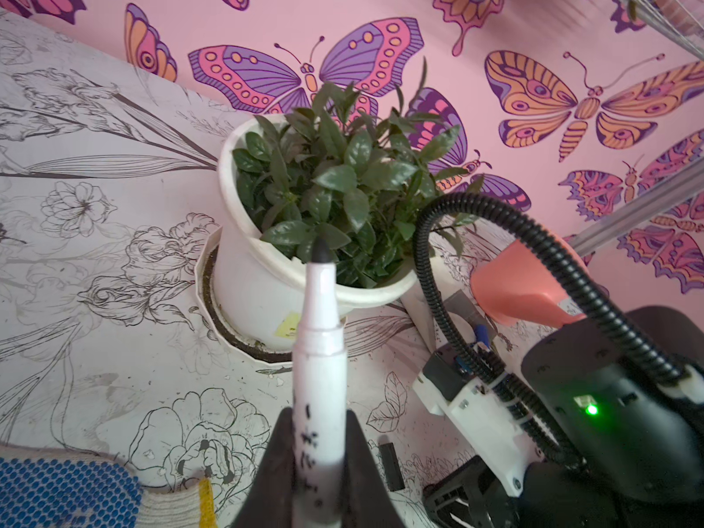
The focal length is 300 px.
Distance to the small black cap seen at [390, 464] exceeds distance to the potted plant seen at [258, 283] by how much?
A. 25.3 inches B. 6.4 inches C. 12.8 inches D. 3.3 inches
D. 3.3 inches
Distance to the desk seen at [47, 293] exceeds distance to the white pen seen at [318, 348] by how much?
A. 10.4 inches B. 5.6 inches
B. 5.6 inches
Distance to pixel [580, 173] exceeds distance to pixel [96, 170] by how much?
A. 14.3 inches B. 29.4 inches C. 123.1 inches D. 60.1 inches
A. 14.3 inches
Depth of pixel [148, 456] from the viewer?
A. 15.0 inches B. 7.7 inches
B. 7.7 inches
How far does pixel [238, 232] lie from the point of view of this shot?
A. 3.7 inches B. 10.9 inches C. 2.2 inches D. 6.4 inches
D. 6.4 inches
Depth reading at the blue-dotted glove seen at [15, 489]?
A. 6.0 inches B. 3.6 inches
A. 6.0 inches
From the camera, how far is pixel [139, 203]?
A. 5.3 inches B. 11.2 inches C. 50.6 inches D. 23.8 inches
B. 11.2 inches
